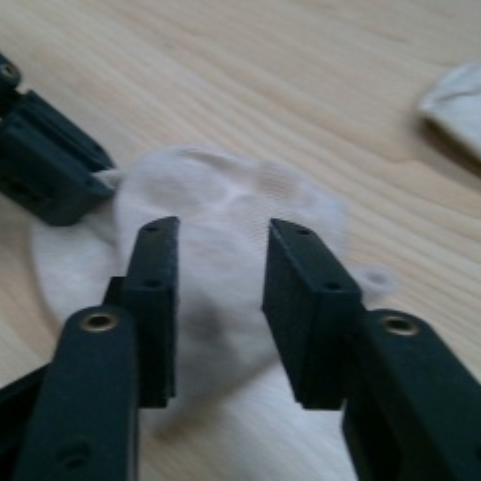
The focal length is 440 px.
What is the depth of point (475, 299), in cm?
15.9
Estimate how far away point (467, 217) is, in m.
0.182
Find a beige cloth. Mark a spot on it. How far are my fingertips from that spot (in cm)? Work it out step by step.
Where the fingertips would meet: at (222, 265), depth ≈ 11.2 cm
Beige cloth: at (221, 191), depth ≈ 15.3 cm
Ahead = object depth - fingertip depth = 15.3 - 11.2 = 4.1 cm
Right of the fingertips ≈ 0.3 cm
Down from the fingertips ≈ -2.4 cm
Total distance = √(ahead² + right² + down²) = √(4.1² + 0.3² + (-2.4)²) = 4.8 cm
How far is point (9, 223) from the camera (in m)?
0.156
